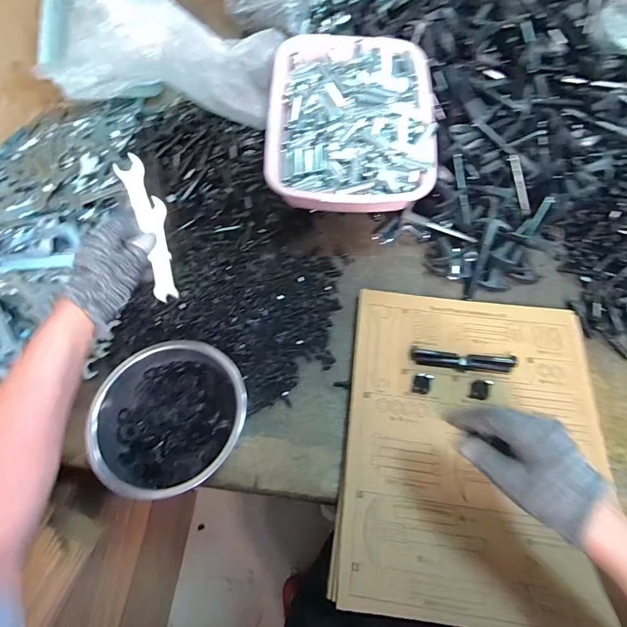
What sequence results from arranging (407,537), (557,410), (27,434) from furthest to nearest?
1. (557,410)
2. (407,537)
3. (27,434)

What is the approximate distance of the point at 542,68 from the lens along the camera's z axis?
25.50 inches

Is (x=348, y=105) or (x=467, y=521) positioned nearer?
(x=467, y=521)

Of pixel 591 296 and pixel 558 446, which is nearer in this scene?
pixel 558 446

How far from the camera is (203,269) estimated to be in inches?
22.26

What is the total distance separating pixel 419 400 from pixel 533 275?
0.917ft

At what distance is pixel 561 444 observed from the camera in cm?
31.1

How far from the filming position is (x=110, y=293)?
1.198 ft

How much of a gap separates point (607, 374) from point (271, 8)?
1006 millimetres

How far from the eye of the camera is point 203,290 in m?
0.545

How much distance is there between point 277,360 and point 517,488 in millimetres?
312

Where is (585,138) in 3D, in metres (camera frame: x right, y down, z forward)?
(0.468, -0.301, 0.657)

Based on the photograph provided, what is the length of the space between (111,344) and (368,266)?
39.5 centimetres

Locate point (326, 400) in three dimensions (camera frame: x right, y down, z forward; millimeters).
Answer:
(17, 115, 502)

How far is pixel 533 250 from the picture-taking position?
1.938 feet

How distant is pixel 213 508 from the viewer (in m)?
1.106

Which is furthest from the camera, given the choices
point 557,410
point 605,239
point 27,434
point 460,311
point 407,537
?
point 605,239

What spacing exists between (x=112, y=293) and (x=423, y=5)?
833 mm

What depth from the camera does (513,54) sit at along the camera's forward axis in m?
0.668

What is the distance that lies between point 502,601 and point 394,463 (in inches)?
6.27

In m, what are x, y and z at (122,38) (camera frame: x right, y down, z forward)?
(-0.220, -0.317, 0.441)

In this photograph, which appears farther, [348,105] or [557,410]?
[348,105]

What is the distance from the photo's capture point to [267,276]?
59.4cm
